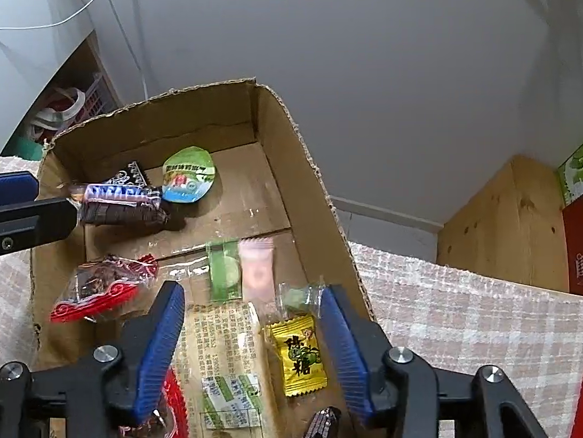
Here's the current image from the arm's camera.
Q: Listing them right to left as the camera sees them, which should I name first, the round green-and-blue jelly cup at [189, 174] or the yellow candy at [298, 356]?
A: The yellow candy.
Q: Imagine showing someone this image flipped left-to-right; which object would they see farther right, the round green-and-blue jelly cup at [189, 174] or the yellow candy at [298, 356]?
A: The round green-and-blue jelly cup.
